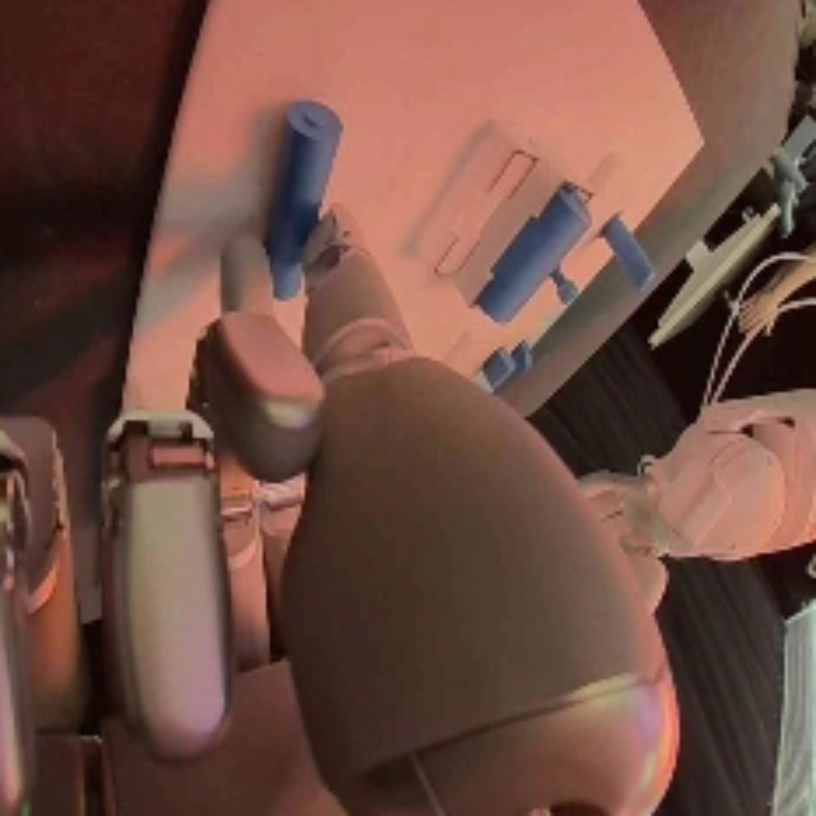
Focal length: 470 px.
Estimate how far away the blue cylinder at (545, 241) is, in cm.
19.6
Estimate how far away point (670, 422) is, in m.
2.09
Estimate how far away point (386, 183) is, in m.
0.16
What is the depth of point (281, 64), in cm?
10.5
